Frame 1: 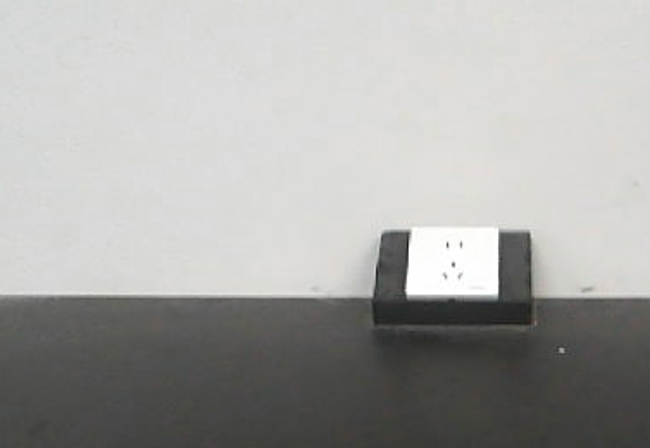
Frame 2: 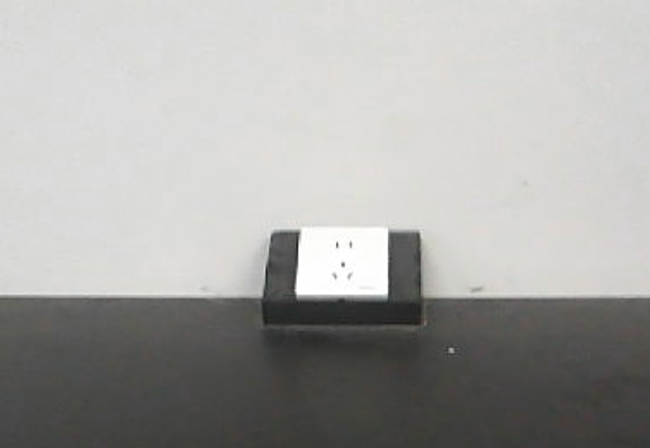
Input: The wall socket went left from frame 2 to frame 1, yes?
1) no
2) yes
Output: 1) no
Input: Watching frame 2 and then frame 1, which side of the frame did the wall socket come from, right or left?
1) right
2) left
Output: 2) left
